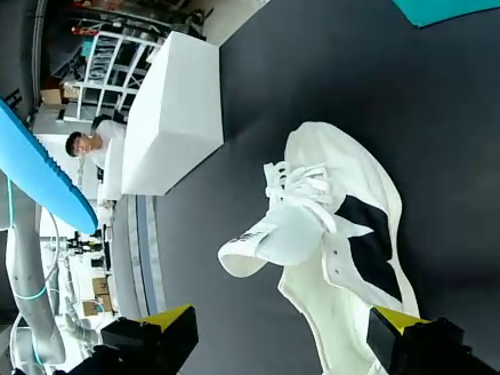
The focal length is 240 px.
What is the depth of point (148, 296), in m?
0.980
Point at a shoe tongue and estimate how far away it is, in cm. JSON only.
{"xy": [287, 234], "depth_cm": 16.3}
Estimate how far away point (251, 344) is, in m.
0.412
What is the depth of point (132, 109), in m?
0.580
